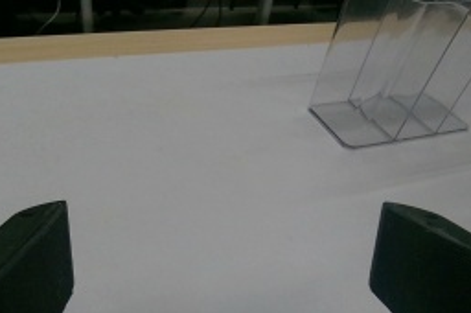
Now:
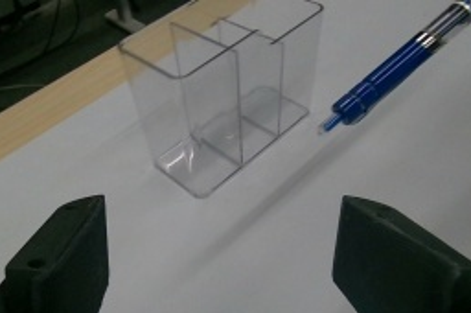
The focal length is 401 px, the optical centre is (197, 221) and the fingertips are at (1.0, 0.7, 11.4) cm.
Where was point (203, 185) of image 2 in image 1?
[353, 139]
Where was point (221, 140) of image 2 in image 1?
[379, 116]
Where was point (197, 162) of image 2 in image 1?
[351, 122]
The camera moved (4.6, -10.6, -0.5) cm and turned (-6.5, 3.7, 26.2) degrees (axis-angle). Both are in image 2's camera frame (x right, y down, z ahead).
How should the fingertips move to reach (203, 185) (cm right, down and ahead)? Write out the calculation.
In image 1: (353, 139)
Lens distortion: small
Corrected for the turn = (353, 139) rotated by (6.5, -3.7, -26.2) degrees = (267, 37)
Parallax in y = 37 - 185 = -148 px
Pixels from centre = 37 - 221 = -184 px
Depth = (focal length * move down - pixels from centre * move ahead) / parallax = (401 * (-10.6) - (-184) * (-0.5)) / (-148) = (-4250.6 - 92) / (-148) = -4342.6 / (-148) = 29.3 cm
Right of the camera = (x - centre x) * depth / focal length = (203 - 197) * 29.3 / 401 = 0.4 cm
Down from the camera = (y - centre y) * depth / focal length = (185 - 221) * 29.3 / 401 = -2.6 cm
Offset = (right, down, depth) - fingertips = (0.4, -2.6, 29.3) - (1.0, 0.7, 11.4) = (-0.6, -3.3, 17.9) cm
Between the fingers? no
